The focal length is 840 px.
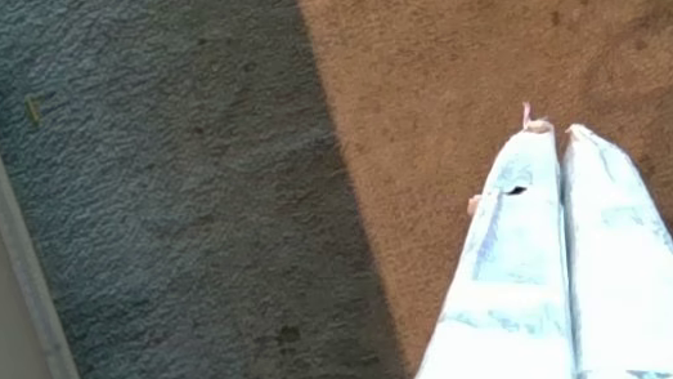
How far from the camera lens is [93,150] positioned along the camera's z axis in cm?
57.0

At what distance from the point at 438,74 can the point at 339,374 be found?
208 millimetres

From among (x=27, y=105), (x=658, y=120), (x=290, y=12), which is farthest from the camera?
(x=27, y=105)

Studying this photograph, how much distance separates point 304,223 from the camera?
21.60 inches

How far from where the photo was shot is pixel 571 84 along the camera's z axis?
504mm

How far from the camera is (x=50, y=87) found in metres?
0.571

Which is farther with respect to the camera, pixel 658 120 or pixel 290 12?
pixel 290 12

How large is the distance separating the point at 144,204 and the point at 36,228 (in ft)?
0.247

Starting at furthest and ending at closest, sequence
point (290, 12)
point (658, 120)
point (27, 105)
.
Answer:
point (27, 105)
point (290, 12)
point (658, 120)

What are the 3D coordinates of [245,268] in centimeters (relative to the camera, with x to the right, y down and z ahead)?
(-5.7, 5.2, 56.0)

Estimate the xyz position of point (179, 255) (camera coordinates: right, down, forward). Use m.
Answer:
(-0.099, 0.044, 0.567)

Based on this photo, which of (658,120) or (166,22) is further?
(166,22)

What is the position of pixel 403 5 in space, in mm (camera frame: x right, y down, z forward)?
(44, -115, 520)

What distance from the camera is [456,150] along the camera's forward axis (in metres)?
0.524

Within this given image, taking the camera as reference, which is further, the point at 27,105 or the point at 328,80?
the point at 27,105

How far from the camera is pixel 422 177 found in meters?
0.530

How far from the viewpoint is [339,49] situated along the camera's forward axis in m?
0.531

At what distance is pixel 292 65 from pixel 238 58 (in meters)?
0.035

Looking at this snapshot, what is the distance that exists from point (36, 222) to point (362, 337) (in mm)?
227

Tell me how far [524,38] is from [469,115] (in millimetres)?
59

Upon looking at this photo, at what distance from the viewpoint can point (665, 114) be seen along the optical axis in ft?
1.622

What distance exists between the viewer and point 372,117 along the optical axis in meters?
0.532

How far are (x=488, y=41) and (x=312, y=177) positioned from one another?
0.142m
